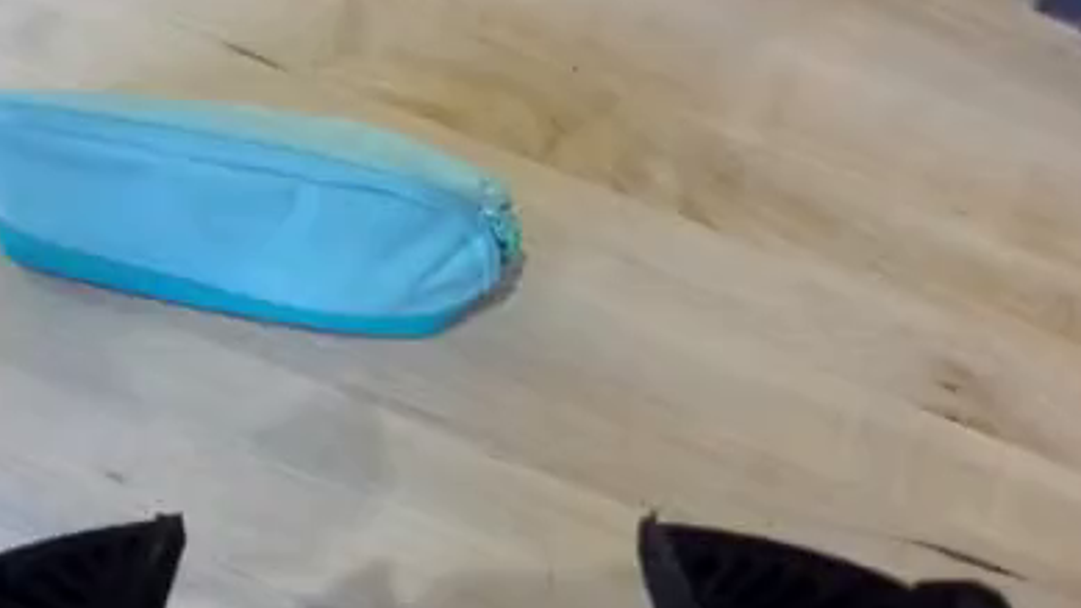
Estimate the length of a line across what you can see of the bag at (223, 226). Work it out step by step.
Physical size: about 9.0 cm
Edges: (210, 308), (242, 108)
Apparent size = sqrt((242 - 210)^2 + (308 - 108)^2) = 203 px
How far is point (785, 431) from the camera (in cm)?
47.1
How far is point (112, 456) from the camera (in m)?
0.468
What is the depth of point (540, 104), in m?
0.487
